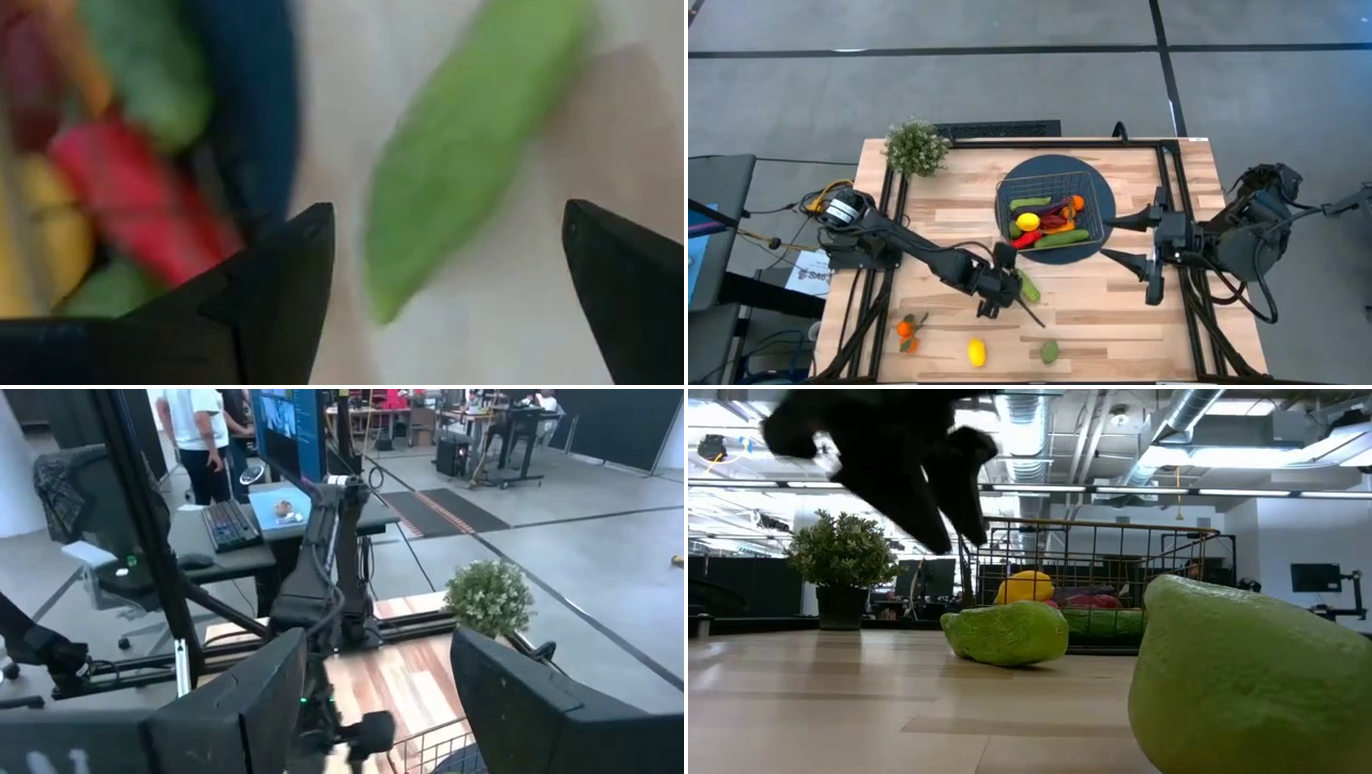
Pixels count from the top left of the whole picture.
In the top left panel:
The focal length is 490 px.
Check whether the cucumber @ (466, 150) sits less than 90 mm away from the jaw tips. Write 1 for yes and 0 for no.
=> 1
